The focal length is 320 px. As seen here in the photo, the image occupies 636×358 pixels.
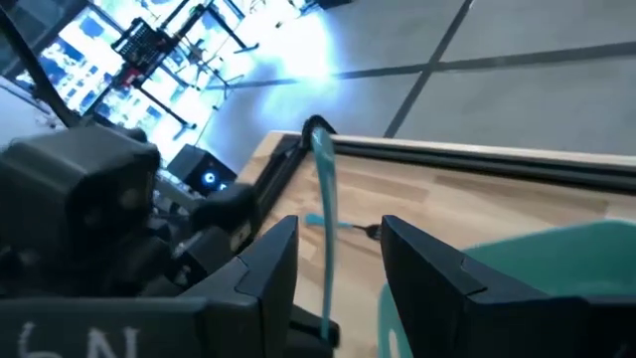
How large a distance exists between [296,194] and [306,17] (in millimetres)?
3794

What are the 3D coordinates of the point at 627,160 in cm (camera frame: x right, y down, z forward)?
(28.4, -1.6, 29.3)

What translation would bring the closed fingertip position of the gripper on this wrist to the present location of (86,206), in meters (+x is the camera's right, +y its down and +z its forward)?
(-0.095, -0.008, 0.010)

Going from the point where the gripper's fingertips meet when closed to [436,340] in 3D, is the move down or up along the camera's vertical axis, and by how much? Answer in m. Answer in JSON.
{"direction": "down", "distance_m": 0.018}

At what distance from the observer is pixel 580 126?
3.915 feet

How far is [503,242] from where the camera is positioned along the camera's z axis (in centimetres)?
25.4

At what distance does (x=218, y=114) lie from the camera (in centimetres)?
372.9

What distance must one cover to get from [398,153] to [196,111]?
12.469 feet

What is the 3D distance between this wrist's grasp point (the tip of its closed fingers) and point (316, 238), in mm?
392

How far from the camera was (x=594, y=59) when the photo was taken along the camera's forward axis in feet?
4.306

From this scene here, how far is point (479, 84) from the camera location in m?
1.609

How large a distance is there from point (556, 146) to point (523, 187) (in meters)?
1.103

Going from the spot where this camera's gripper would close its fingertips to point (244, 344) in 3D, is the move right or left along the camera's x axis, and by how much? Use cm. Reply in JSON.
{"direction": "left", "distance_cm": 2.1}

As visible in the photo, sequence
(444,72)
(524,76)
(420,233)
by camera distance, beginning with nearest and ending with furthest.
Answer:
(420,233) < (524,76) < (444,72)

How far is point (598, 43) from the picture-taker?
1344 mm

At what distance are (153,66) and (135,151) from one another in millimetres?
3950

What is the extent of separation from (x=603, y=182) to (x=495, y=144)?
1189 mm

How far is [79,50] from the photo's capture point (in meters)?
3.163

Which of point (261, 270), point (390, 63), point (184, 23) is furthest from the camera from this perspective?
point (184, 23)

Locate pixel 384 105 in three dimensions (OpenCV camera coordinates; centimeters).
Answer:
(41.2, -44.0, 196.3)

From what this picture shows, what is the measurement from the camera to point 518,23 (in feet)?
5.517

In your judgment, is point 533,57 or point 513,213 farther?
point 533,57

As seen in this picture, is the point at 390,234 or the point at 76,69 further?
the point at 76,69

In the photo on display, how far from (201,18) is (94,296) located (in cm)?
417.2

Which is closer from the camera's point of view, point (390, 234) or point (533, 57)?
point (390, 234)

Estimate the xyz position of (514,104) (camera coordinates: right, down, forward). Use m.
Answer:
(0.875, -0.325, 1.419)

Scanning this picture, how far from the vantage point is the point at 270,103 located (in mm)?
2998
